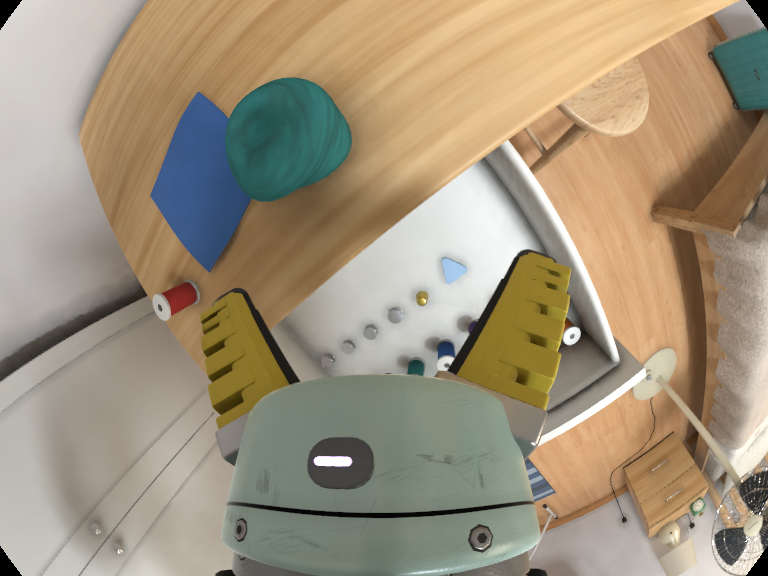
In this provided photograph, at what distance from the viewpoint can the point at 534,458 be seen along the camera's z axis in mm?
1185

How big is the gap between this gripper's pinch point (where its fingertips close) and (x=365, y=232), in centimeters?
9.6

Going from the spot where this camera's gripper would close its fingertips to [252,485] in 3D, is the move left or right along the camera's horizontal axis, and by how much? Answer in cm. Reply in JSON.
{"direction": "left", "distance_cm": 1.9}

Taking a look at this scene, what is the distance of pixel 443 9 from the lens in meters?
0.133

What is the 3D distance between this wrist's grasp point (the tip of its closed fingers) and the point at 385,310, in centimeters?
27.9

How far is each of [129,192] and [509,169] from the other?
1.470 ft

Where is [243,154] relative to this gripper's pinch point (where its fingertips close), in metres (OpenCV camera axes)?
(-0.079, -0.081, 0.015)

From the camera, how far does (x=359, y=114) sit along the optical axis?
174 mm

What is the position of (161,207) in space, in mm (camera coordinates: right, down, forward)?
(-241, -87, 226)

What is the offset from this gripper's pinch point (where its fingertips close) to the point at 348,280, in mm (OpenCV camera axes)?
(-48, -14, 272)

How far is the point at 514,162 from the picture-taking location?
224 mm

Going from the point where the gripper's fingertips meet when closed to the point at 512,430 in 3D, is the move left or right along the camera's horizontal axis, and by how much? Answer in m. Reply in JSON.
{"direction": "right", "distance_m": 0.027}

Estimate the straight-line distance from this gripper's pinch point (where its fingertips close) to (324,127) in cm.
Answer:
9.8

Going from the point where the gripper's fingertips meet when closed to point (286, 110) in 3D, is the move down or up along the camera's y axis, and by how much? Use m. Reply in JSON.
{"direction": "up", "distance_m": 0.098}

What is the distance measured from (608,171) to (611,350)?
85.8 cm

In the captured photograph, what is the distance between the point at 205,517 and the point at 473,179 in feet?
3.513

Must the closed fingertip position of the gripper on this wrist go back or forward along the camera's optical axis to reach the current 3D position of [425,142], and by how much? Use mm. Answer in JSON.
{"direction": "forward", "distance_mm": 56}

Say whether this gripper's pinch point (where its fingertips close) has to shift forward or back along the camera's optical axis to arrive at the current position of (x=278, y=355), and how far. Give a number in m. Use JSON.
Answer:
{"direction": "back", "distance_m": 0.039}

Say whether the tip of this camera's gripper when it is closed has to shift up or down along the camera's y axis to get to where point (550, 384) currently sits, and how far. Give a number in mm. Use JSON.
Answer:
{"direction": "down", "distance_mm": 19}

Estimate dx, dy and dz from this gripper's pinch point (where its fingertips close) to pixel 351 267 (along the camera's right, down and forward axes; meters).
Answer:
(-0.043, -0.032, 0.265)
